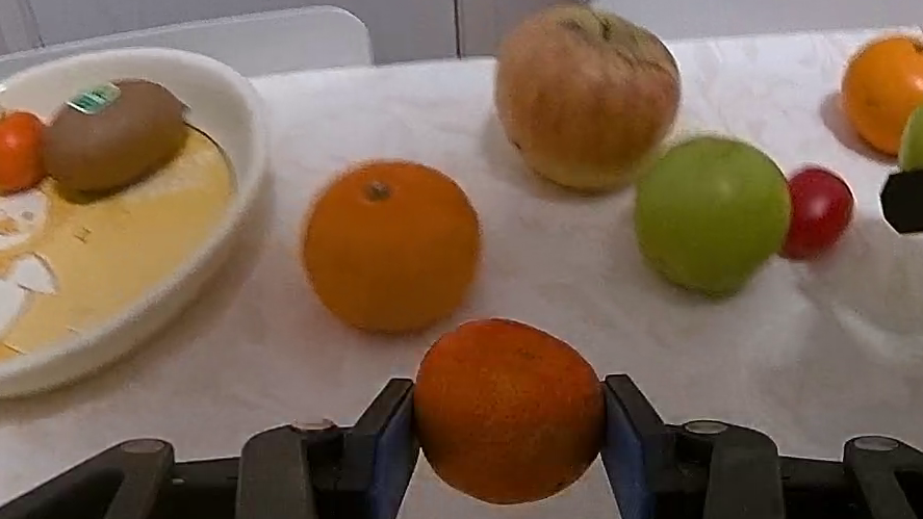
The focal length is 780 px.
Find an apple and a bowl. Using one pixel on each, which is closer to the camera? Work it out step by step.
Apple: pixel (583, 83), depth: about 26.5 cm
Bowl: pixel (224, 107), depth: about 31.2 cm
Comparison: 26.5 < 31.2
Closer: apple
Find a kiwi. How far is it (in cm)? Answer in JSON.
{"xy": [120, 131], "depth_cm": 28.1}
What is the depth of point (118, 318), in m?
0.21
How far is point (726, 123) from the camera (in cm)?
34.1
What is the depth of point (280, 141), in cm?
33.1
